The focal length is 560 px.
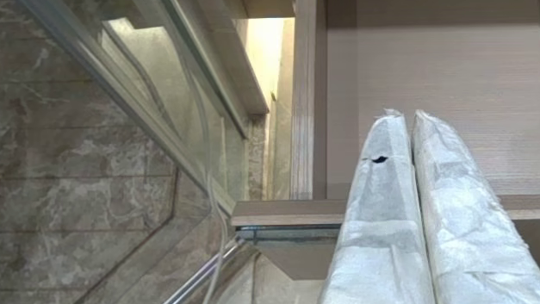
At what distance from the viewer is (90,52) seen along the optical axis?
358 mm

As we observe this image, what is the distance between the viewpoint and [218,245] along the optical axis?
2.388ft

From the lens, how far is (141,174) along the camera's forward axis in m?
0.786

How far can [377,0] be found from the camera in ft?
1.885

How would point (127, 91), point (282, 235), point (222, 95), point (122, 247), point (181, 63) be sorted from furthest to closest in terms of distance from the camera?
point (122, 247) > point (222, 95) > point (181, 63) > point (127, 91) > point (282, 235)

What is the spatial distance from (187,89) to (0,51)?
0.477 metres

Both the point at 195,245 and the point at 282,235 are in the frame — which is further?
the point at 195,245

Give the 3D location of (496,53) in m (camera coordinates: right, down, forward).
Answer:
(0.227, -0.099, 0.532)

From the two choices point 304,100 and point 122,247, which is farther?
point 122,247

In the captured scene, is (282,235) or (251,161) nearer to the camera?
(282,235)

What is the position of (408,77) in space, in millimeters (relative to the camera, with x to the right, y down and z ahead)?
(137, -75, 539)

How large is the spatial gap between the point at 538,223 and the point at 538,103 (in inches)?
9.41

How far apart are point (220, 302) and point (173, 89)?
1.078 feet

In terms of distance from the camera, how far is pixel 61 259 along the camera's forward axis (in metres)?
0.753

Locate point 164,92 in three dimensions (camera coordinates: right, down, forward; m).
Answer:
(-0.086, -0.049, 0.481)

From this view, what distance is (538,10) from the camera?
21.21 inches

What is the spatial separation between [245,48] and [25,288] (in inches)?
16.29

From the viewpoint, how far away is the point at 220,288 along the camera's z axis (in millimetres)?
725

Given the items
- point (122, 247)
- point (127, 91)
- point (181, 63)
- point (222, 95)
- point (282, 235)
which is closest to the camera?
point (282, 235)

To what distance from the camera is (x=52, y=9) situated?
1.054ft

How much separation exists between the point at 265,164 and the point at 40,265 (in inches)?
12.25

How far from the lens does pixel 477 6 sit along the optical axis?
0.552 metres

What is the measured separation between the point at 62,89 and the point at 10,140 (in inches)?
3.84
